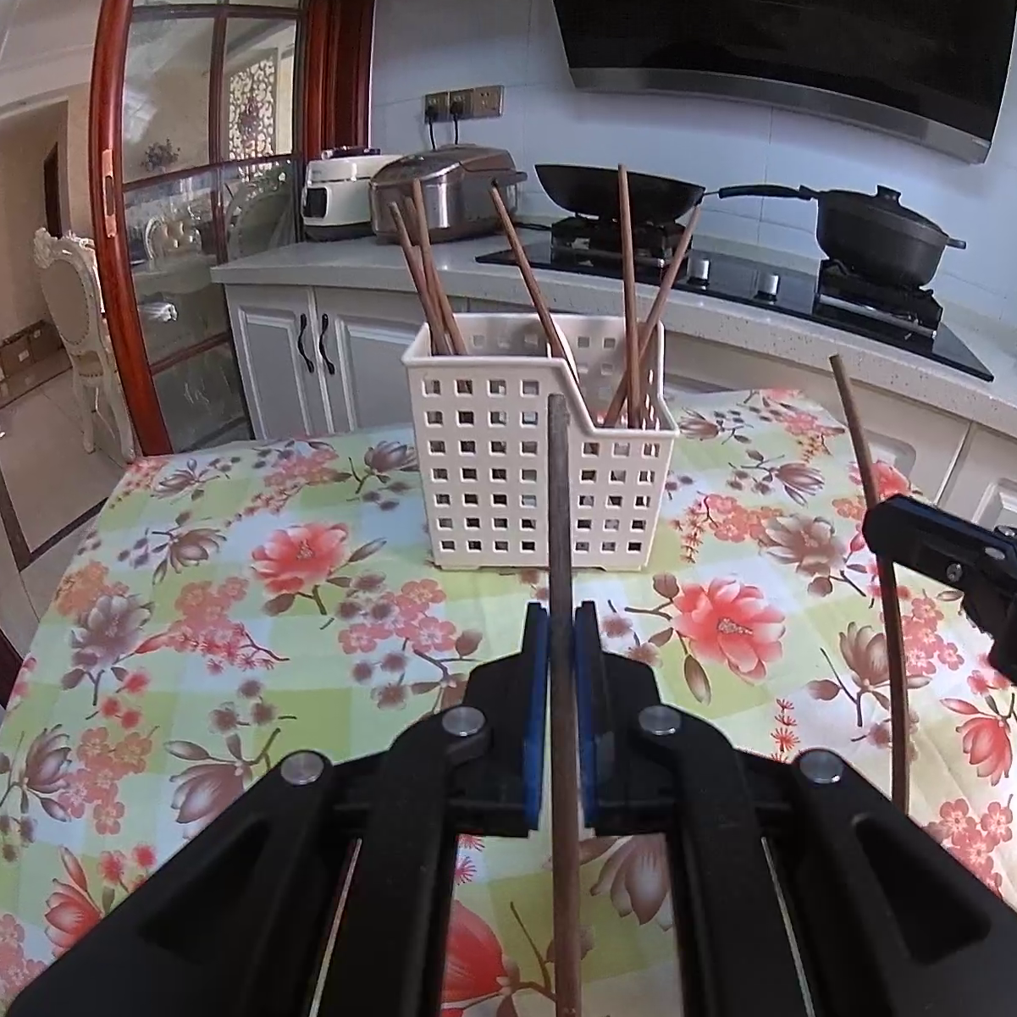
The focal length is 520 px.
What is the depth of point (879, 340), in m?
0.57
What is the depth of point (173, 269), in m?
1.00
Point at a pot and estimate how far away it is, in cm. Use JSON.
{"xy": [886, 242], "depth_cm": 60.6}
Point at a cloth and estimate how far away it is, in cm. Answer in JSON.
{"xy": [251, 605], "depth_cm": 29.5}
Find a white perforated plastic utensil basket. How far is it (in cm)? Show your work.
Pixel: (481, 402)
Opposite edges: (416, 441), (674, 442)
Span in pixels = sqrt((674 - 416)^2 + (442 - 441)^2) = 258 px
Real span: about 14.2 cm
Depth = focal length * real span / span in pixels = 520 * 14.2 / 258 = 28.6 cm
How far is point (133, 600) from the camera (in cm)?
28.0
